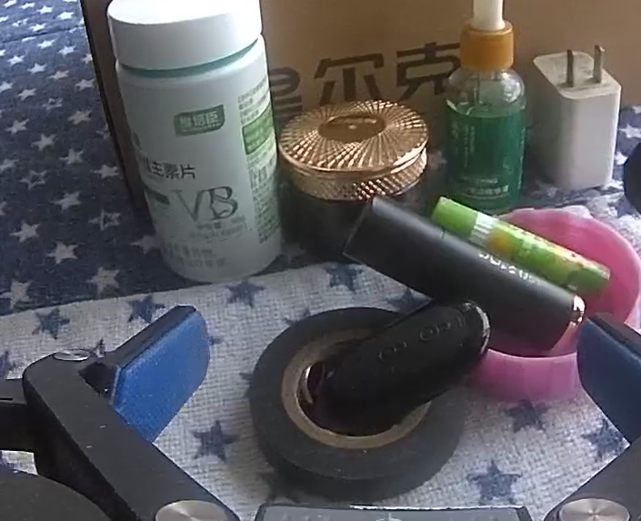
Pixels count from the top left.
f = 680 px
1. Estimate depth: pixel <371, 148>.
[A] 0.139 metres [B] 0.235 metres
[B] 0.235 metres
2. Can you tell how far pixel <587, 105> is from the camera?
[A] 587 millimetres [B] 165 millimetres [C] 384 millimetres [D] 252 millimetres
[D] 252 millimetres
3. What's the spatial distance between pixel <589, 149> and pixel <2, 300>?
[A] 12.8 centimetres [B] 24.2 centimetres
[B] 24.2 centimetres
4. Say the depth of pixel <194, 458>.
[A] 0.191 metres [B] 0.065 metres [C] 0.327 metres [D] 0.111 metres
[A] 0.191 metres
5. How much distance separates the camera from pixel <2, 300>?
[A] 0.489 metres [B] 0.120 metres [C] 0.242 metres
[C] 0.242 metres
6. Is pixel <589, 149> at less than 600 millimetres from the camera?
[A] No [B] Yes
[B] Yes
